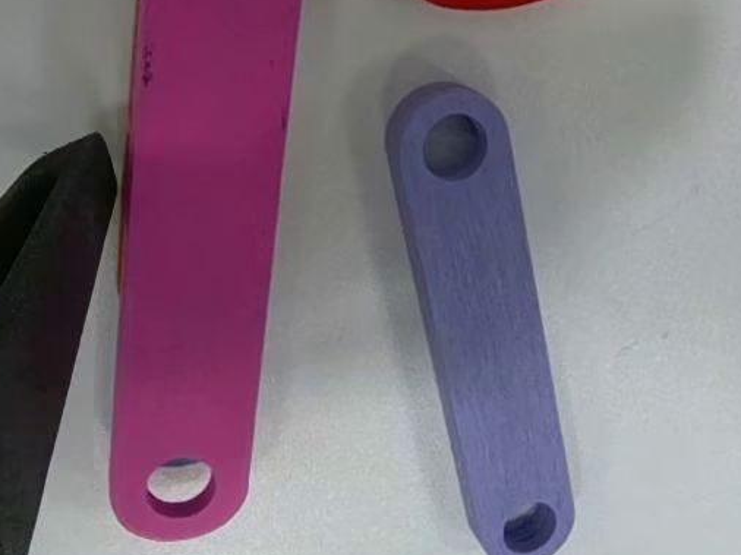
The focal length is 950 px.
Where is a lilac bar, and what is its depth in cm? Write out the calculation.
Pixel: (481, 324)
Edge pixels: (426, 336), (540, 313)
Apparent size = sqrt((540 - 426)^2 + (336 - 313)^2) = 116 px
Real size ≈ 1.9 cm
Depth = focal length * real size / apparent size = 950 * 1.9 / 116 = 15.6 cm
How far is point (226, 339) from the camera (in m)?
0.133
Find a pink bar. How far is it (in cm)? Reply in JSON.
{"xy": [218, 110], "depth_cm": 12.4}
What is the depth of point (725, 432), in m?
0.183
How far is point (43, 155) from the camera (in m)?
0.117
